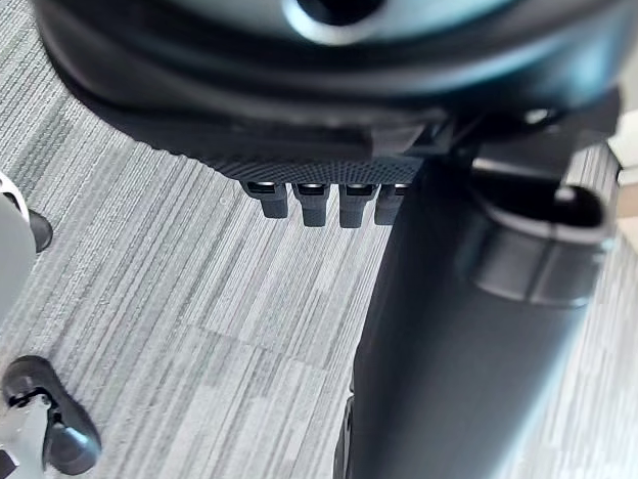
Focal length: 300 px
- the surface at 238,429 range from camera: 57 centimeters
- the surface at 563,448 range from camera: 112 centimeters
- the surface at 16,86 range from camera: 46 centimeters
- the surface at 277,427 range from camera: 60 centimeters
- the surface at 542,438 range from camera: 105 centimeters
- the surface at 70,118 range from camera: 48 centimeters
